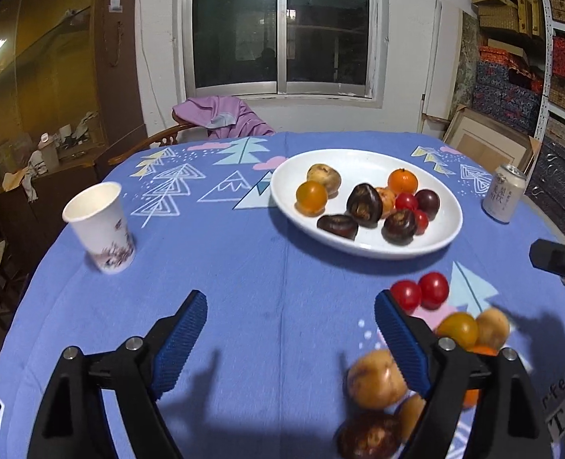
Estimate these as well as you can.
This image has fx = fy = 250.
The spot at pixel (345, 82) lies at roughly 128.8 centimetres from the camera.
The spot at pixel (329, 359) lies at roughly 16.7 centimetres from the camera.
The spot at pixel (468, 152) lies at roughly 107.8 centimetres from the camera.
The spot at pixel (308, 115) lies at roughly 129.3 centimetres from the camera.
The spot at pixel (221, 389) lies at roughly 14.7 centimetres from the camera.
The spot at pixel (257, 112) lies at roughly 128.5 centimetres from the camera.
